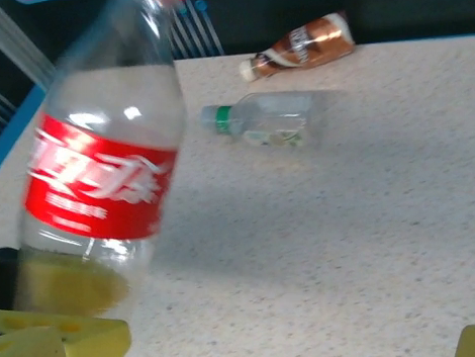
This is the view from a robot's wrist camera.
- Relative to the red label seen at (x=97, y=187), does the red-and-tan labelled bottle seen at (x=315, y=43) belong to the foreground or the background of the shot?
- the background
- To separate the red-and-tan labelled bottle seen at (x=315, y=43) from the red label seen at (x=97, y=187) by inserting the gripper between them, on which side of the red label seen at (x=97, y=187) does it enter in the image, right or left?
- right
- A curtain is lowered over the photo from its top edge. Which of the red-and-tan labelled bottle seen at (x=315, y=43) or the red label seen at (x=97, y=187) gets covered first?
- the red-and-tan labelled bottle
- Sorting the red label seen at (x=97, y=187) and the red-and-tan labelled bottle seen at (x=315, y=43) by pixel row counted from the top, largest first, which ends up first in the list: the red label seen at (x=97, y=187) or the red-and-tan labelled bottle seen at (x=315, y=43)?
- the red label
- Would shifting the red label seen at (x=97, y=187) to the right, in the camera's view, reduce its clearance from the red-and-tan labelled bottle seen at (x=315, y=43)?
- yes
